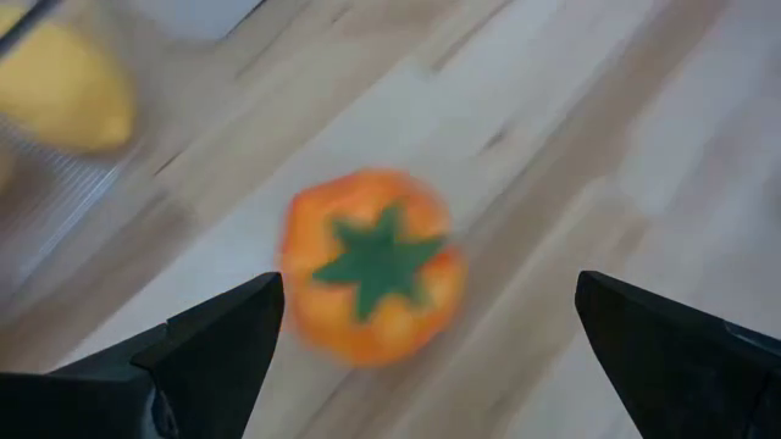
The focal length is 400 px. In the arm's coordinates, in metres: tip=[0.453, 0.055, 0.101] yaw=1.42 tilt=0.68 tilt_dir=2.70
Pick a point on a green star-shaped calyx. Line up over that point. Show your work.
Green star-shaped calyx: at (369, 265)
Going straight down, the gripper lands at: (399, 305)
Gap right in the image: about -0.012 m
Gap up in the image: about 0.014 m
Image right, in the arm's axes = (cos(yaw), sin(yaw)) = (cos(1.42), sin(1.42)) = (0.150, 0.989)
Image up, in the arm's axes = (-sin(yaw), cos(yaw)) = (-0.989, 0.150)
Move = gap right * image right + gap up * image up = -0.012 * (0.150, 0.989) + 0.014 * (-0.989, 0.150) = (-0.016, -0.010) m
New position = tip + move = (0.453, 0.055) + (-0.016, -0.010) = (0.437, 0.045) m
Length of the move = sqrt((-0.016)^2 + (-0.010)^2) = 0.019 m
Lined up before moving (within 0.02 m)? 0.019 < 0.02, so yes
